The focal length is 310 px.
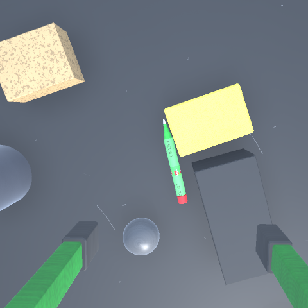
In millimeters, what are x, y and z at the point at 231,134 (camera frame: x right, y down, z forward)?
(87, -22, 343)

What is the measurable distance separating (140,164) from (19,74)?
0.16 m

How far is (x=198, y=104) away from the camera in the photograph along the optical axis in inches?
13.45

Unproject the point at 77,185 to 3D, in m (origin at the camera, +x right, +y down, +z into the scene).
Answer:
(-0.091, 0.039, 0.390)

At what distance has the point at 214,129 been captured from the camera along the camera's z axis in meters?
0.34

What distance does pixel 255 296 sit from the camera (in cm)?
39.4

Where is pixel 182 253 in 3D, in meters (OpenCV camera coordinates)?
(0.037, 0.126, 0.393)

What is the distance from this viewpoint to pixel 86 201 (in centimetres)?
39.2

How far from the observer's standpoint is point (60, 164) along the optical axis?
38.8 centimetres

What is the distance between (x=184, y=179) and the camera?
1.246 feet

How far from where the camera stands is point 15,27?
1.213 ft

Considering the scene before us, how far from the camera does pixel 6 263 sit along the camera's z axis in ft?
1.35

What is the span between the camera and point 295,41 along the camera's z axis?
0.35 meters
